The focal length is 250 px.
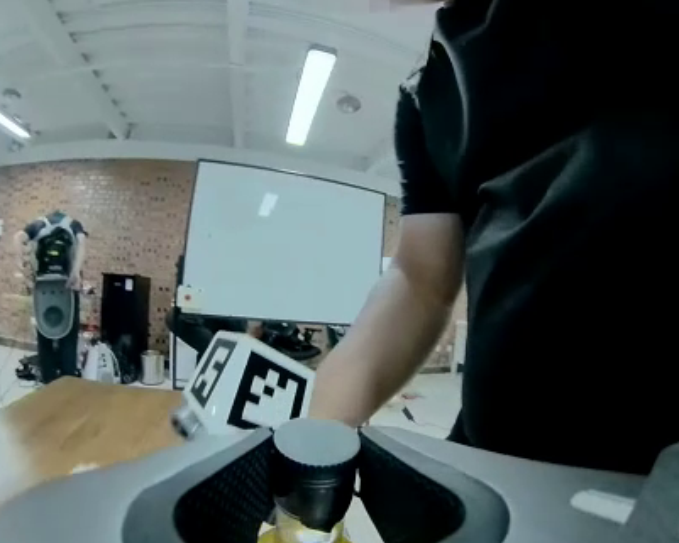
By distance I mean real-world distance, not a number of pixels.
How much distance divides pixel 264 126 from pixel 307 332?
8.361 feet

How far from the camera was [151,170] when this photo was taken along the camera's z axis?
8.775ft

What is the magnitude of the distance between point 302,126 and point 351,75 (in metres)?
0.657

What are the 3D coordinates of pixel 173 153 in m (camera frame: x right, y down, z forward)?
(-2.062, -1.579, 2.789)

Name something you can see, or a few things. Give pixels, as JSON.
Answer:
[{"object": "black cap", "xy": [317, 459]}]

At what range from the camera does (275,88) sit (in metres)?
2.293

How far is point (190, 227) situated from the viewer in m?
1.300

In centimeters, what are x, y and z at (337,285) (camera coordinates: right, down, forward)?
(-1.0, 8.2, 156.6)

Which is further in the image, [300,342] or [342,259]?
[300,342]

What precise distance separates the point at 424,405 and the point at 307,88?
2981 millimetres

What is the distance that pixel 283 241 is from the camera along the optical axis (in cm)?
148.2

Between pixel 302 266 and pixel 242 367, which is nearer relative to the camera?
pixel 242 367

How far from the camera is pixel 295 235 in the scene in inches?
59.50

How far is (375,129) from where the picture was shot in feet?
9.694

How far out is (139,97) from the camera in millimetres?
2123

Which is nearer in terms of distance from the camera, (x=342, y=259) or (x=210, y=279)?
(x=210, y=279)

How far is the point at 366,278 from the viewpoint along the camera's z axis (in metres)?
1.641

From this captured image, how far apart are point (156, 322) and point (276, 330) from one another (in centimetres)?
149.6
